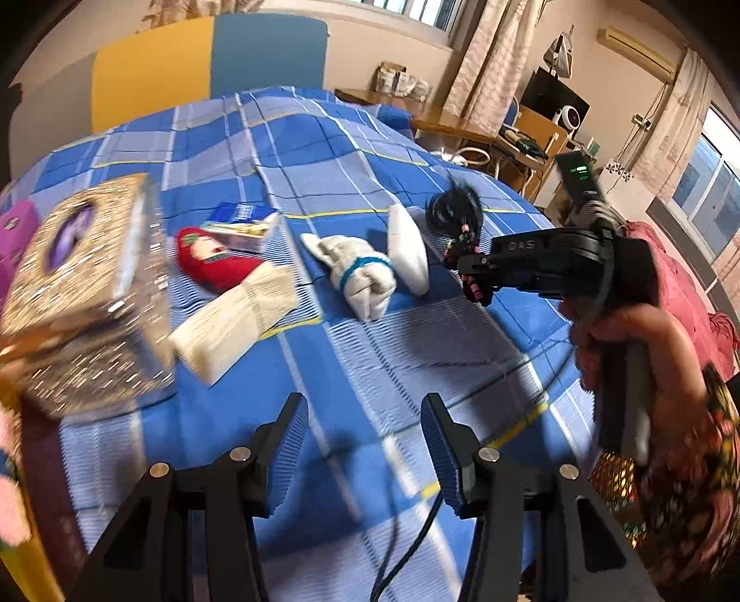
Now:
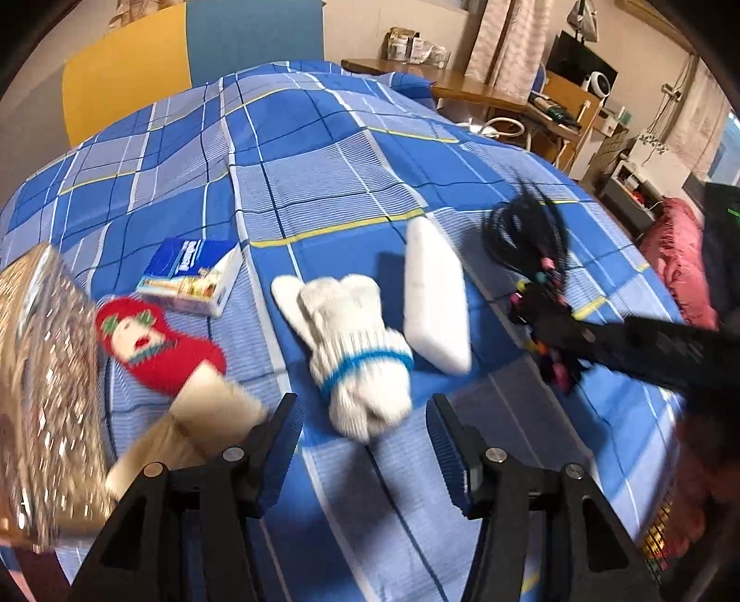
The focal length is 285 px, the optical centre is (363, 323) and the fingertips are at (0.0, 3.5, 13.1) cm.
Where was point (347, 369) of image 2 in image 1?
[359, 264]
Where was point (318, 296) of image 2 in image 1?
[333, 241]
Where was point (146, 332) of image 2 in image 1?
[219, 246]
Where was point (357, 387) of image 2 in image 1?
[366, 270]
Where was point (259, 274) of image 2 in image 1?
[291, 231]
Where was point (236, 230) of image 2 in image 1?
[270, 206]
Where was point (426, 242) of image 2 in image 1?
[400, 218]
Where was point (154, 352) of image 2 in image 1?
[224, 257]
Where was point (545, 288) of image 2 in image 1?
[464, 244]
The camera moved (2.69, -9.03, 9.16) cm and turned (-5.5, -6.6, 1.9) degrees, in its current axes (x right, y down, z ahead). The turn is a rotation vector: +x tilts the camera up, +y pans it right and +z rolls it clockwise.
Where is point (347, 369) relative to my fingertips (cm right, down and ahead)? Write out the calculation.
Match in image 1: (359, 264)
Lens distortion: small
Corrected for the turn = (359, 264) rotated by (5.5, 6.6, -1.9) degrees = (390, 234)
Parallax in y = 234 - 369 = -135 px
Pixels from centre = 234 - 323 = -89 px
Depth = (focal length × move down - pixels from centre × move ahead) / parallax = (285 × (-9.03) - (-89) × 9.16) / (-135) = (-2573.55 - (-815.24)) / (-135) = -1758.31 / (-135) = 13.0 cm
Right of the camera = (x - centre x) × depth / focal length = (347 - 363) × 13.0 / 285 = -0.7 cm
Down from the camera = (y - centre y) × depth / focal length = (369 - 323) × 13.0 / 285 = 2.1 cm
Offset = (right, down, depth) - fingertips = (-0.7, 2.1, 13.0) - (0.0, 3.5, 13.1) = (-0.7, -1.4, -0.1) cm
Would the fingertips close on that exact spot? maybe
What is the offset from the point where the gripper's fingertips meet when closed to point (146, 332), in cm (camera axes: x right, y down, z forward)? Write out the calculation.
Match in image 1: (219, 246)
Lens distortion: too large to triangulate
Depth ≈ 13.2 cm
Right of the camera ≈ -12.8 cm
Down from the camera ≈ 0.5 cm
Offset = (right, down, depth) - fingertips = (-12.8, 0.5, 13.2) - (0.0, 3.5, 13.1) = (-12.8, -3.0, 0.1) cm
Would the fingertips close on that exact spot? no
